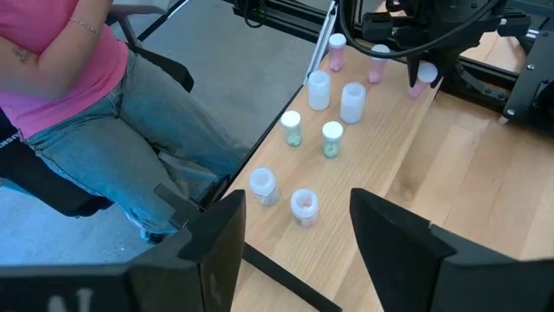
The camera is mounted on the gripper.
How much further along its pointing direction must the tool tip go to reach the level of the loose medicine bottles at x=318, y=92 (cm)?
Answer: ~33.7 cm
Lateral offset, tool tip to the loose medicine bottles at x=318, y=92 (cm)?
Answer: right: 5.1 cm
